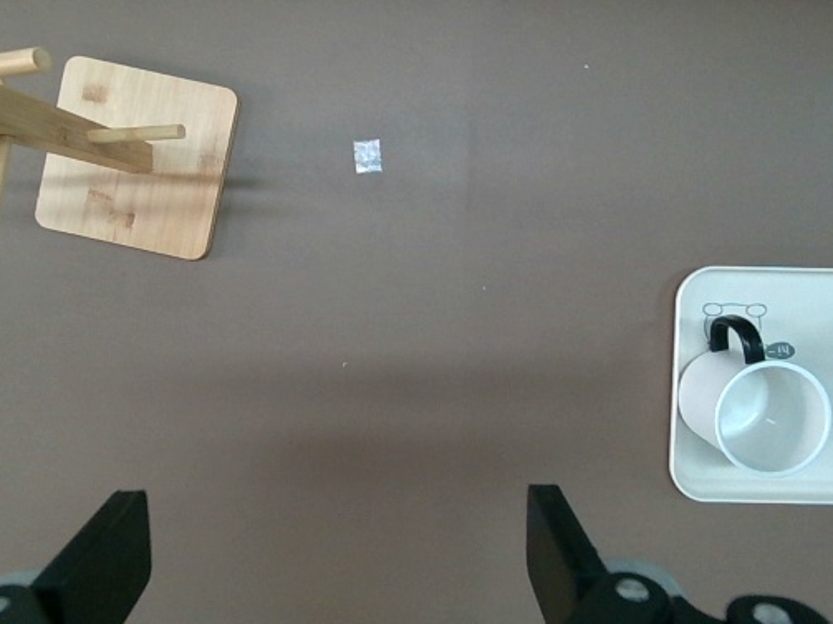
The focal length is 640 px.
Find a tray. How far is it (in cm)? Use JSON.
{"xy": [832, 320], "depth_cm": 59.1}
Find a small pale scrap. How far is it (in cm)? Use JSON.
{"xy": [368, 149], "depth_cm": 58.7}
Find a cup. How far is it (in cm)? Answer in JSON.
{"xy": [759, 409], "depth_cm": 57.3}
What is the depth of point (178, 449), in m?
0.596
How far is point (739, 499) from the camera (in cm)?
59.0
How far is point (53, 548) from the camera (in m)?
0.598
